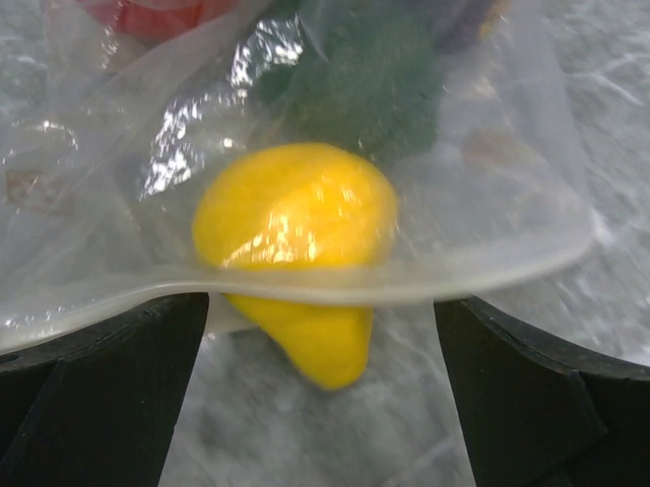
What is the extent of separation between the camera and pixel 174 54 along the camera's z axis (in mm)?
189

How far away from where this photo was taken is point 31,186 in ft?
0.584

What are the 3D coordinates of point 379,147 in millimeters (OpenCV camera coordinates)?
(22, -45, 192)

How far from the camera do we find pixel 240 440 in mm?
173

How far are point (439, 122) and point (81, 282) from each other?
182 mm

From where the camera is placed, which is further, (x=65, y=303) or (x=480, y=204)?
(x=480, y=204)

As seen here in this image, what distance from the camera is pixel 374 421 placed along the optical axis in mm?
177

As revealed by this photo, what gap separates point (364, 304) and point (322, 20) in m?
0.144

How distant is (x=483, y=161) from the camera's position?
0.198 metres

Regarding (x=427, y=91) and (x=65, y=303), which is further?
(x=427, y=91)

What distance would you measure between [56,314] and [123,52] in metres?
0.126

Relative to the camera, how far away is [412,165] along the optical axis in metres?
0.194

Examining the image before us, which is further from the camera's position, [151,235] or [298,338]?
[151,235]

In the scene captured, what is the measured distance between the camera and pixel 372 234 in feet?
0.429

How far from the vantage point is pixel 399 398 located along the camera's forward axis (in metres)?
0.179

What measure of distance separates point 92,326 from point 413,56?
0.182 metres

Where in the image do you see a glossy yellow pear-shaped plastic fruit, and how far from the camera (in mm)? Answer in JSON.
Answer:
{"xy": [294, 219], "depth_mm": 124}

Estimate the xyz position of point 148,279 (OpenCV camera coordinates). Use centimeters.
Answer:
(-7.9, 1.7, 17.1)
